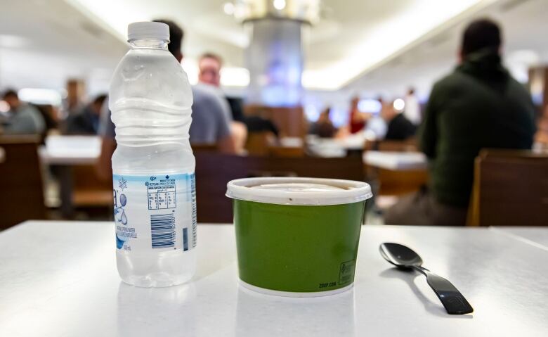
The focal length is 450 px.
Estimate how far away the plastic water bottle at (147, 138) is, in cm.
59.2
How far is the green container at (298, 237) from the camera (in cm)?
53.4
